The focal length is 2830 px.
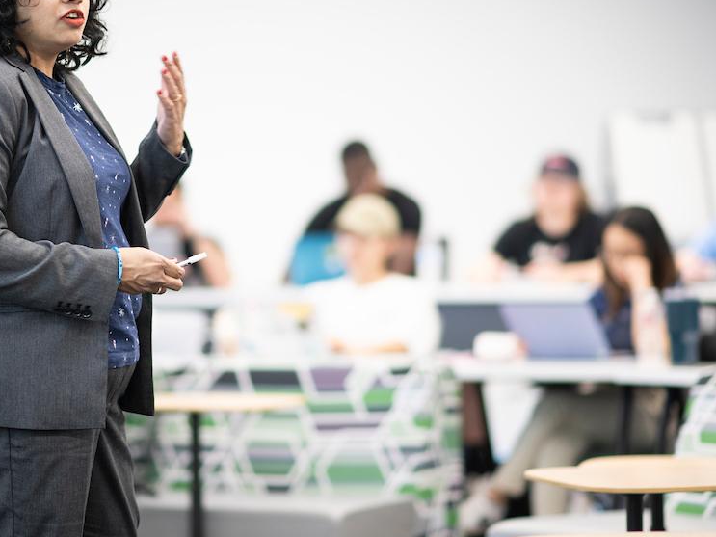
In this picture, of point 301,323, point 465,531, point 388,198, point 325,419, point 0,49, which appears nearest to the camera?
point 0,49

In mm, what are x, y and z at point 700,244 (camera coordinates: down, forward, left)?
(-107, 12512, -1513)

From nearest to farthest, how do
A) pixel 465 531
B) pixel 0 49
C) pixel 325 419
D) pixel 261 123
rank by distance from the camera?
pixel 0 49 < pixel 325 419 < pixel 465 531 < pixel 261 123

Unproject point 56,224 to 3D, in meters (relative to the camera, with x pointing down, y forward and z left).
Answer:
(-0.06, 3.67, 0.39)

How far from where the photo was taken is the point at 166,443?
7102 mm

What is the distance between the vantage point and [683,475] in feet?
14.1

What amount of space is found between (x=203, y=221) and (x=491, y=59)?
7.60ft

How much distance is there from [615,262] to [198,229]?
7.68 m

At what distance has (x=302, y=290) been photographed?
11.5m

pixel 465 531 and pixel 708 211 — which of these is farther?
pixel 708 211

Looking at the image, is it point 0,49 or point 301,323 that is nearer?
point 0,49

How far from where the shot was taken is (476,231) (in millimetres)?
17347

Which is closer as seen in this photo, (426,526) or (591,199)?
(426,526)

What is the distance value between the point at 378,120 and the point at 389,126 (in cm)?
8

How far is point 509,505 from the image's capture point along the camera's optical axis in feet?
27.5

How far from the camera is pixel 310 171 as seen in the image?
1674cm

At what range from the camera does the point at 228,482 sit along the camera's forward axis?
7.01m

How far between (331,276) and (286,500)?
6.16 meters

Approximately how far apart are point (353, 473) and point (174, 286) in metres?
3.23

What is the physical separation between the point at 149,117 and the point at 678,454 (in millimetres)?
9401

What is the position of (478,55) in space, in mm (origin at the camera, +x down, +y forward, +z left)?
(-1317, 17502, -745)

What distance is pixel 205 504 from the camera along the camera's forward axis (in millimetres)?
6646

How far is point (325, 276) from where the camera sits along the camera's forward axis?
12.8 meters
